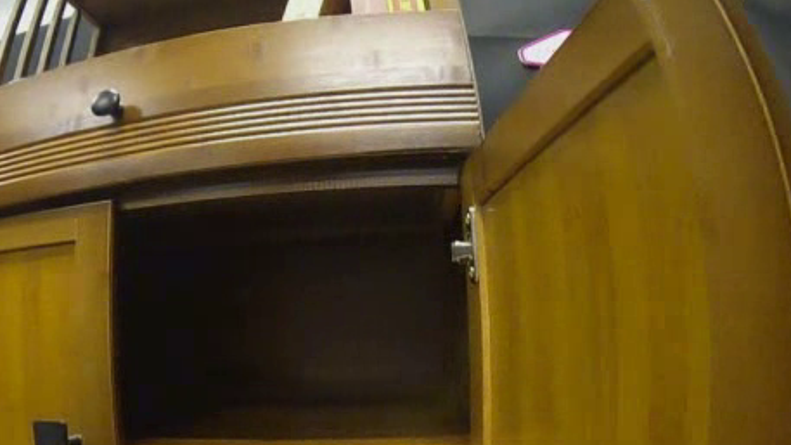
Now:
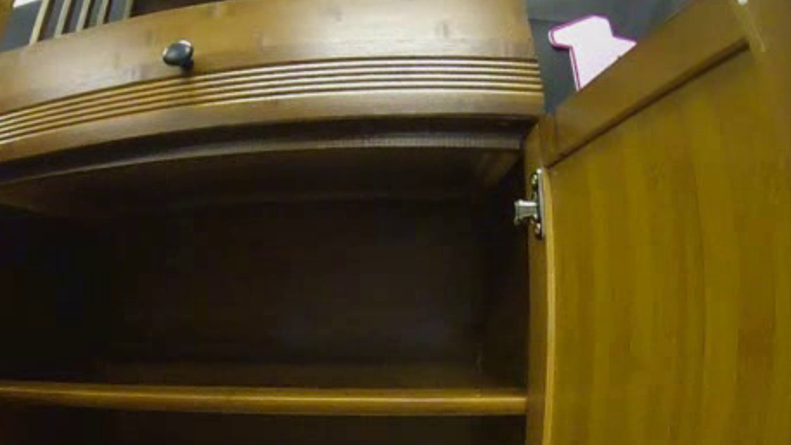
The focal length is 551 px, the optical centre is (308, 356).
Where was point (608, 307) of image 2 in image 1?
[538, 355]
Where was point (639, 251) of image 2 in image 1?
[563, 296]
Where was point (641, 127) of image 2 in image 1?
[561, 152]
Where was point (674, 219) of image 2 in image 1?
[592, 260]
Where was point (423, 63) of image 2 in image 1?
[353, 97]
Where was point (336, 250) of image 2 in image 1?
[301, 288]
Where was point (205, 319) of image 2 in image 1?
[174, 361]
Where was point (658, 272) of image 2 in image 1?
[580, 321]
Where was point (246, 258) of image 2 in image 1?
[212, 299]
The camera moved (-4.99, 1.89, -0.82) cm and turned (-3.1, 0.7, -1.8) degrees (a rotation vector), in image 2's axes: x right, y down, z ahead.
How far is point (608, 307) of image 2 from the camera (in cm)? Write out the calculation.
Same point in image 1: (538, 355)
Lens distortion: too large to triangulate
Depth by eye ~ 26.1 cm
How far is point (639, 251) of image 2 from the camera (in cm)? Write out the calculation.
Same point in image 1: (563, 296)
Lens distortion: too large to triangulate
Depth by eye ~ 22.5 cm
